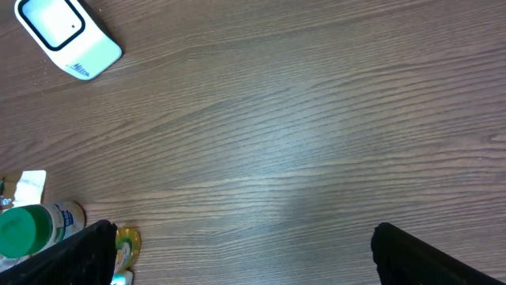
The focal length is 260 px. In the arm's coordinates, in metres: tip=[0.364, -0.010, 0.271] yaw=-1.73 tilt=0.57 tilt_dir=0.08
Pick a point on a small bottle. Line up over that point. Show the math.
Small bottle: pixel (37, 226)
Where the gripper would land: (279, 189)
Error right in the picture ≈ -0.317 m
Error up in the picture ≈ -0.050 m
Picture right, in the arm's axes = (cos(yaw), sin(yaw)) = (cos(-1.73), sin(-1.73)) = (-0.159, -0.987)
Picture up, in the arm's axes = (-sin(yaw), cos(yaw)) = (0.987, -0.159)
Move = error right · picture right + error up · picture up = -0.317 · (-0.159, -0.987) + (-0.050) · (0.987, -0.159) = (0.001, 0.321) m
Goal = tip + move = (0.364, -0.010) + (0.001, 0.321) = (0.365, 0.311) m
Length of the move = √(0.001² + 0.321²) = 0.321 m
Lined up before moving (within 0.02 m)? 0.321 ≥ 0.02, so no
